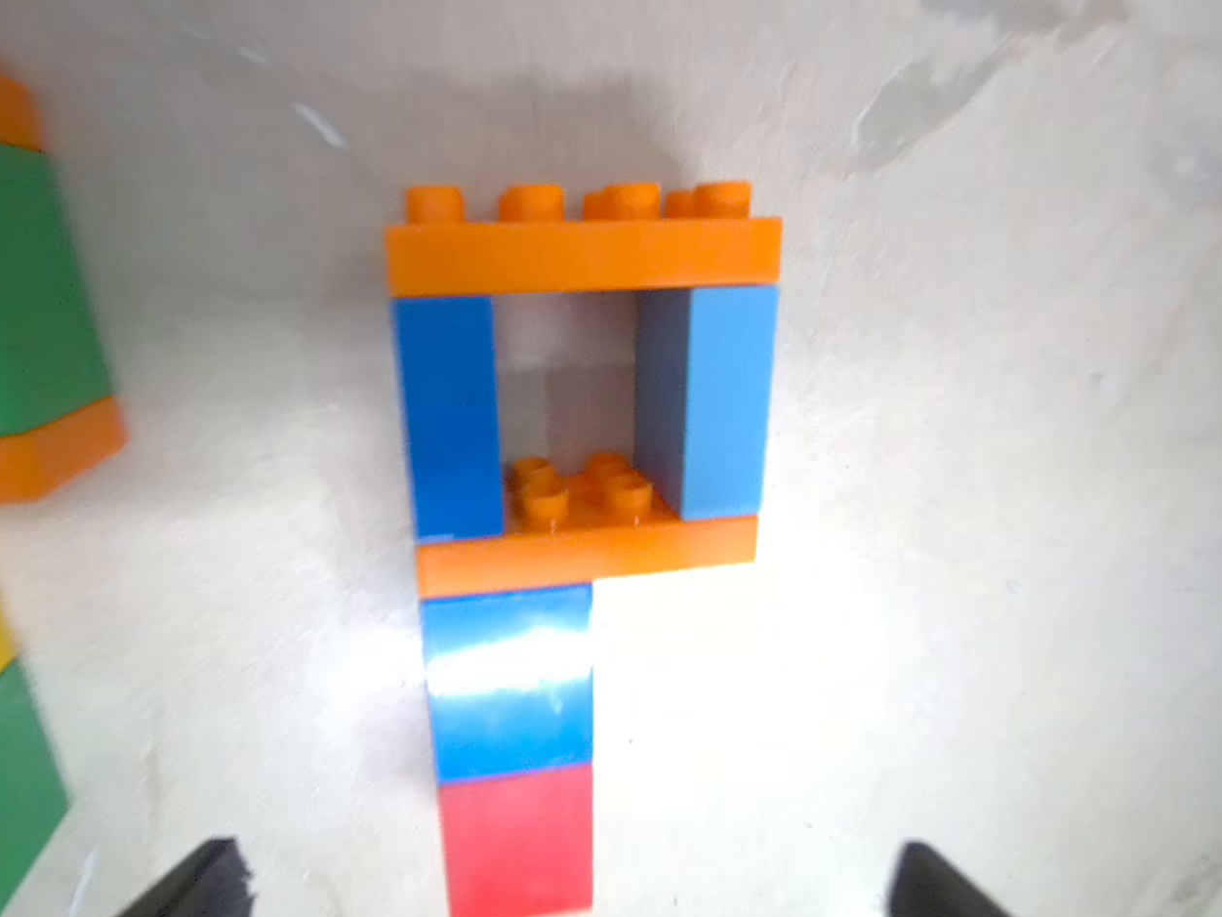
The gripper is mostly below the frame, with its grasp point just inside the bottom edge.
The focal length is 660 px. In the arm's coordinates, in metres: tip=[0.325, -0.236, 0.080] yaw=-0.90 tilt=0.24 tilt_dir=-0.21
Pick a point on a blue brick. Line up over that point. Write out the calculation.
Blue brick: pixel (506, 643)
Going straight down, the gripper lands at: (537, 727)
Gap right in the picture ≈ -0.005 m
Gap up in the picture ≈ 0.018 m
Picture right, in the arm's axes = (cos(yaw), sin(yaw)) = (cos(-0.90), sin(-0.90)) = (0.622, -0.783)
Picture up, in the arm's axes = (-sin(yaw), cos(yaw)) = (0.783, 0.622)
Move = gap right * picture right + gap up * picture up = -0.005 * (0.622, -0.783) + 0.018 * (0.783, 0.622) = (0.011, 0.015) m
Target = tip + move = (0.325, -0.236) + (0.011, 0.015) = (0.336, -0.221) m
Length of the move = sqrt(0.011^2 + 0.015^2) = 0.019 m
Already lined up (within 0.02 m)? 0.019 < 0.02, so yes
